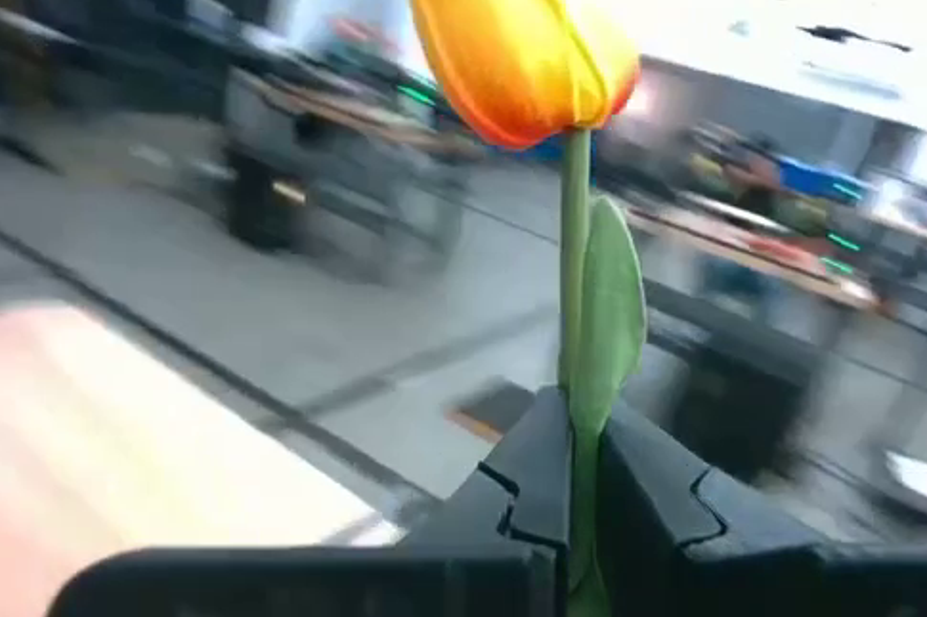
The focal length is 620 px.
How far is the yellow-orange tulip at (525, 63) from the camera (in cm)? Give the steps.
Real size ~ 3.1 cm
Endpoints: (429, 63), (637, 63)
Size in pixels = 637 - 429 = 208 px
Distance from the camera = focal length * real size / size in pixels = 620 * 3.1 / 208 = 9.2 cm
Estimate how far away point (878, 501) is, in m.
2.751
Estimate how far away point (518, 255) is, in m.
4.805
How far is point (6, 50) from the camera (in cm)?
344.9
